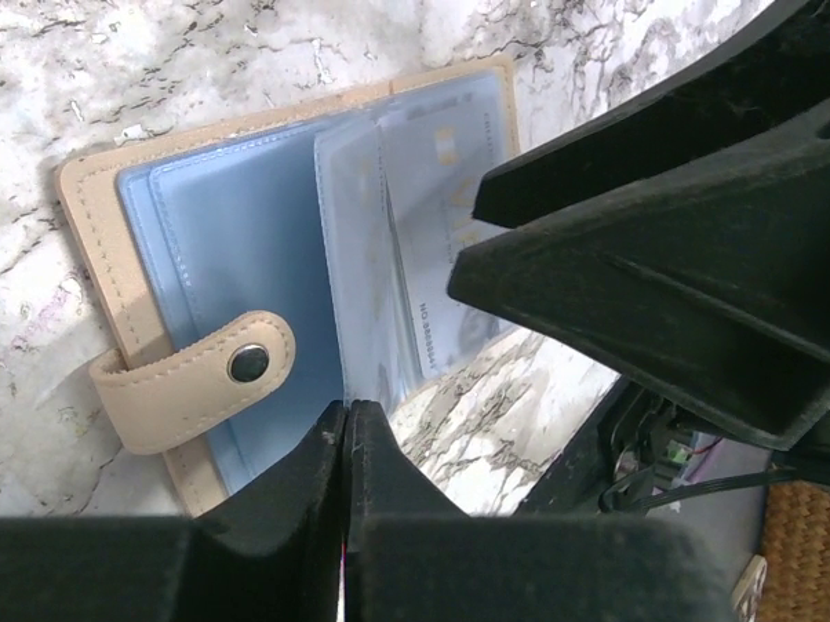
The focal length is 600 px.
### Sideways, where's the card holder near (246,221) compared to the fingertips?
Relative to the jaws, the side-to-side position of the card holder near (246,221) is 2.6 centimeters left.

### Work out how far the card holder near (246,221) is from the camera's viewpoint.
The distance from the camera to the card holder near (246,221) is 15.2 centimeters.

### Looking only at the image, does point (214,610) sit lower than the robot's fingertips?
Yes.

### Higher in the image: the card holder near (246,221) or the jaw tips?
In the image, the card holder near (246,221) appears higher than the jaw tips.

